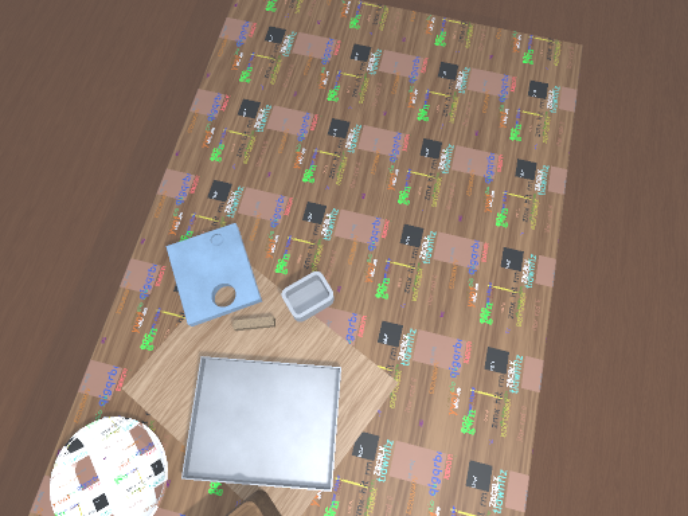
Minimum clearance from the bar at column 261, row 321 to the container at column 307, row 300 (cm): 2.6
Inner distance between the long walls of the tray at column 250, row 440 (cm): 16.8
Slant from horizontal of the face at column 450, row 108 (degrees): 0
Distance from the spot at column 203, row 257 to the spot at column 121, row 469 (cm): 33.5
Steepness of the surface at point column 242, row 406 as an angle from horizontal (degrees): 0
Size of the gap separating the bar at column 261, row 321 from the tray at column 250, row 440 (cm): 4.5
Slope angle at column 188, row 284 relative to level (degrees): 0
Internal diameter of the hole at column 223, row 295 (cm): 3.9
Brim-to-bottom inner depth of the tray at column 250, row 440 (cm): 2.2
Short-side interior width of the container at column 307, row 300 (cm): 4.1
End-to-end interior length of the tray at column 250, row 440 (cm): 21.1
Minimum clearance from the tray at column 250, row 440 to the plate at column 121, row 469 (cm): 2.1
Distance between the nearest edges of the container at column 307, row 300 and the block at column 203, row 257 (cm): 3.6
